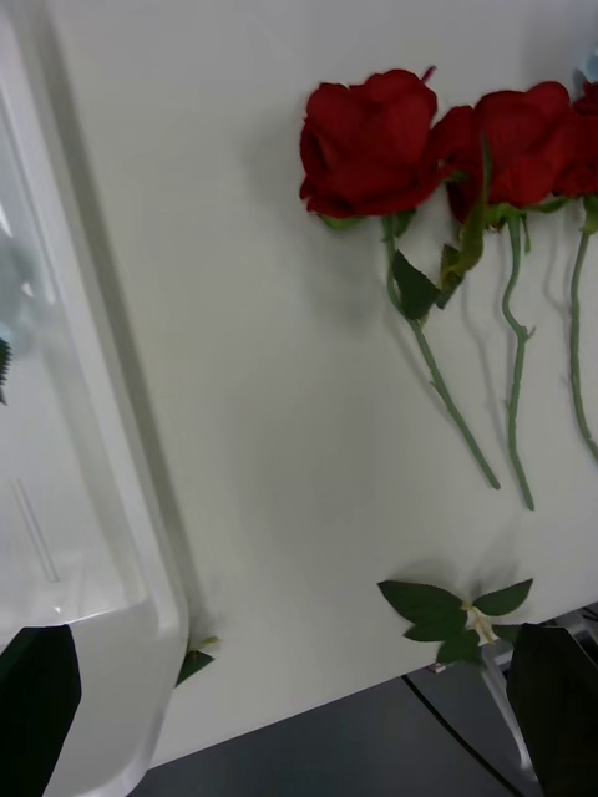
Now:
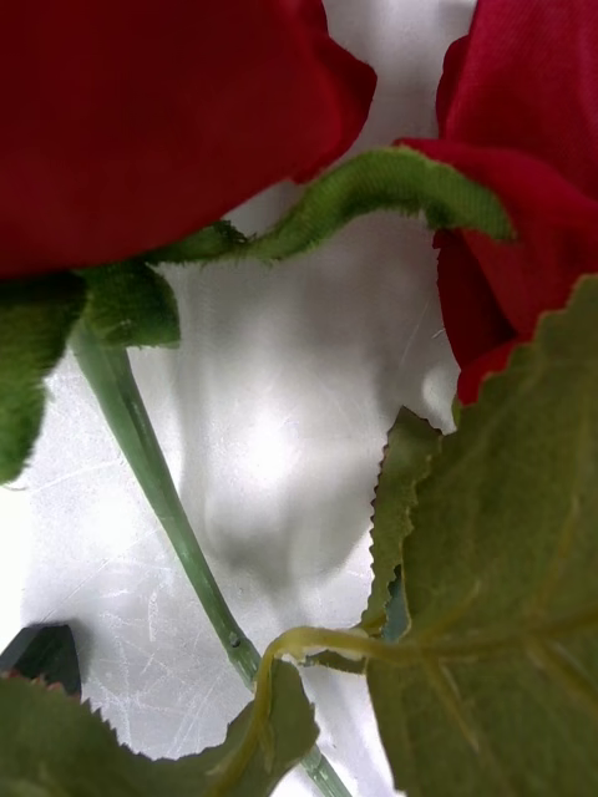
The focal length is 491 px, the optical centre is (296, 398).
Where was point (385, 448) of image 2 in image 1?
[441, 258]
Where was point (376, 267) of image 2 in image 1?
[433, 201]
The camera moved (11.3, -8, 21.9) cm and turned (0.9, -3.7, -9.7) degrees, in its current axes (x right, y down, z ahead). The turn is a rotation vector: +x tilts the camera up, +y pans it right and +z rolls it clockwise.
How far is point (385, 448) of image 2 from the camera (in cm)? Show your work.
Match in image 1: (441, 258)
Lens distortion: small
Corrected for the turn = (441, 258) rotated by (-0.9, 3.7, 9.7) degrees = (497, 293)
Parallax in y = 293 − 448 = -155 px
Pixels from centre = 293 − 398 = -105 px
Depth = (focal length × move down − pixels from centre × move ahead) ÷ parallax = (491 × (-8) − (-105) × 21.9) ÷ (-155) = (-3928 − (-2299.5)) ÷ (-155) = -1628.5 ÷ (-155) = 10.5 cm
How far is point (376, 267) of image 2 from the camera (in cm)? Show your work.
Match in image 1: (433, 201)
Lens distortion: small
Corrected for the turn = (433, 201) rotated by (-0.9, 3.7, 9.7) degrees = (498, 234)
Parallax in x = 498 − 376 = 122 px
Pixels from centre = 498 − 296 = 202 px
Depth = (focal length × move right − pixels from centre × move ahead) ÷ parallax = (491 × 11.3 − 202 × 21.9) ÷ 122 = (5548.3 − 4423.8) ÷ 122 = 1124.5 ÷ 122 = 9.2 cm
